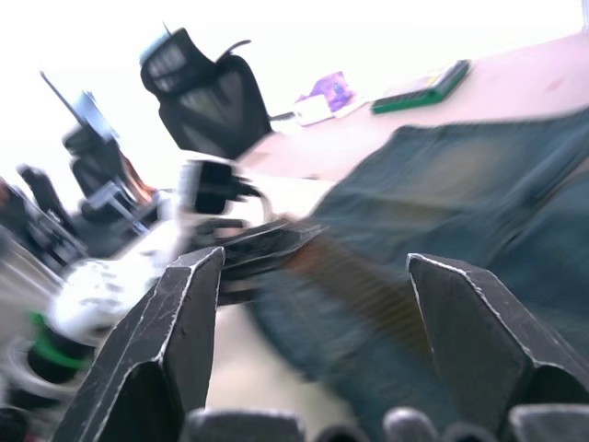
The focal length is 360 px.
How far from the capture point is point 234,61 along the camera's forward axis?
3.419ft

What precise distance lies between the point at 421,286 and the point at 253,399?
0.24 m

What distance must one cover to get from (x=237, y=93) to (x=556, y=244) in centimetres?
99.4

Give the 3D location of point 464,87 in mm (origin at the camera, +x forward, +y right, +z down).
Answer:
(571, 267, -208)

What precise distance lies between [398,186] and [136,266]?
11.58 inches

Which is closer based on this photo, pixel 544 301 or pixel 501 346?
pixel 501 346

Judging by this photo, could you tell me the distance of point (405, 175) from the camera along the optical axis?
17.25 inches

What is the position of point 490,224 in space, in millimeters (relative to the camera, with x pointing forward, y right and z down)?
(293, 158, 5)

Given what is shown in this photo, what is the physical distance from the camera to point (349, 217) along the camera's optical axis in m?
0.43

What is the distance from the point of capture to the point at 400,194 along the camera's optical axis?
0.41m

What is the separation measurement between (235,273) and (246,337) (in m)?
0.13

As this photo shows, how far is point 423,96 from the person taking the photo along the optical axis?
59.1 cm

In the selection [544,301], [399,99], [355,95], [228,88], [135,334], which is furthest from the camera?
[228,88]

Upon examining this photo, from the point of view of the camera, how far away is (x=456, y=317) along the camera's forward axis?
0.261 ft

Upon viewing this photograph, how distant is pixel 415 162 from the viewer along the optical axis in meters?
0.45

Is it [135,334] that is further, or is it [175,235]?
[175,235]

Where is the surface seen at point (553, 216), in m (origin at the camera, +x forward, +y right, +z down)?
(0.261, 0.187, -0.001)

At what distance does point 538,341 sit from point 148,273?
29.2 cm

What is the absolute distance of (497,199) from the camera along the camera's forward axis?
314 millimetres

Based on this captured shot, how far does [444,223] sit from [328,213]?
0.16 metres

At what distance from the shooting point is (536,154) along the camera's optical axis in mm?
338

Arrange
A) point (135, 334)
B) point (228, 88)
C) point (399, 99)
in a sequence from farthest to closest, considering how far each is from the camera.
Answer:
point (228, 88)
point (399, 99)
point (135, 334)

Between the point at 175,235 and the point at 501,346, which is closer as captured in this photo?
the point at 501,346
